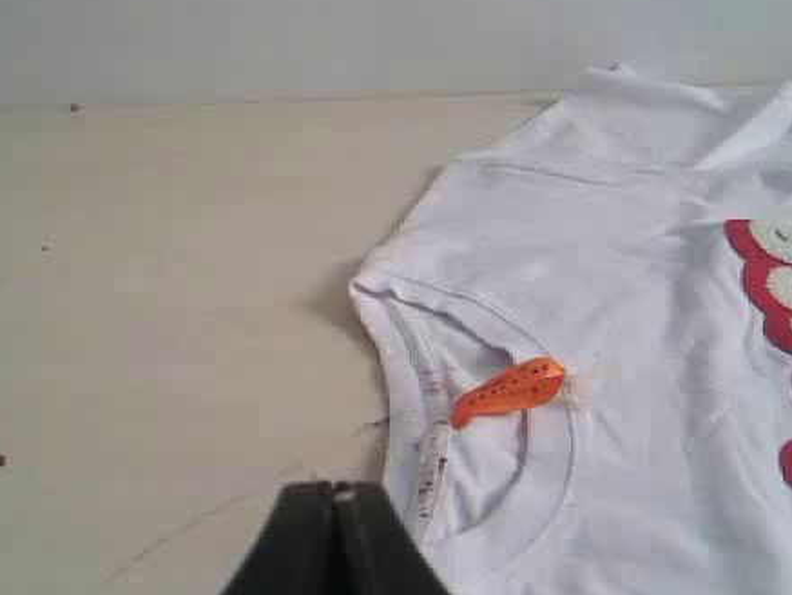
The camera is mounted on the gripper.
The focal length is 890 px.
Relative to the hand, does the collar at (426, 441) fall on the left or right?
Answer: Going by the photo, right.
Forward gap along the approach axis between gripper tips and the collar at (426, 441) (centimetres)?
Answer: Around 22 centimetres to go.
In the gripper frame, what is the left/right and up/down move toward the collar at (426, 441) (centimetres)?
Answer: The gripper should go 4 centimetres to the right and 11 centimetres down.
